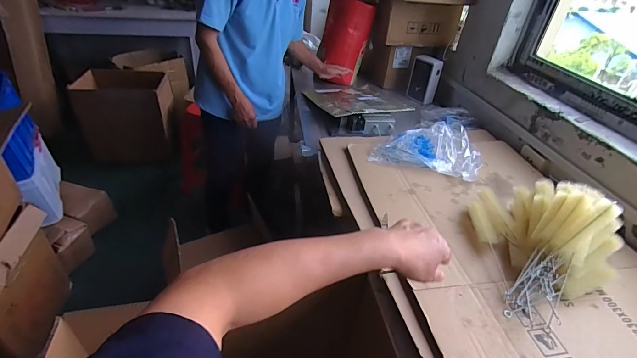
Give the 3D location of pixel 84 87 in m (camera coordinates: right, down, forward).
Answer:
(-1.342, -0.522, 1.943)

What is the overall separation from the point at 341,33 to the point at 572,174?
1.017m

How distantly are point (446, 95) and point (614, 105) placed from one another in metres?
0.626

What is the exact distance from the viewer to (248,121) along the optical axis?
120.7cm

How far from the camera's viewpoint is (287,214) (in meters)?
2.040

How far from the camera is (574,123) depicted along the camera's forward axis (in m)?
0.916

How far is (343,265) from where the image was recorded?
0.398m

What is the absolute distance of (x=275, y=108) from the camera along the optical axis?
1353mm

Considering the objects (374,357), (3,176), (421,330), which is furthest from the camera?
(3,176)

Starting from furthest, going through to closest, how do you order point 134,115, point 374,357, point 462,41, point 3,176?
point 134,115, point 462,41, point 3,176, point 374,357

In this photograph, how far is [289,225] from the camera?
6.664 ft

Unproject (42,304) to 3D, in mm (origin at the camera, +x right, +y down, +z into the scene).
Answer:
(-958, 437, 1177)

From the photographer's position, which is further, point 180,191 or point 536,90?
point 180,191

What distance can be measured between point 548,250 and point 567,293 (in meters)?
0.087

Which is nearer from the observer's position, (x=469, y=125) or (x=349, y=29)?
(x=469, y=125)

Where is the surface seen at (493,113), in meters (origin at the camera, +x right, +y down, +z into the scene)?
(0.612, -0.229, 1.187)

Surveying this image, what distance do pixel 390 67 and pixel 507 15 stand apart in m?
0.495

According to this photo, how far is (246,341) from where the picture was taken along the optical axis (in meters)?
0.962

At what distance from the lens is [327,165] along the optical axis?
3.160 feet

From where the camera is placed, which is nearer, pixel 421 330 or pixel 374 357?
pixel 421 330

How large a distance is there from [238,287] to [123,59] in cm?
261.5

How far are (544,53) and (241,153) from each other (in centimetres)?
123.3

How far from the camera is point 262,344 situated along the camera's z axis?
0.973 m
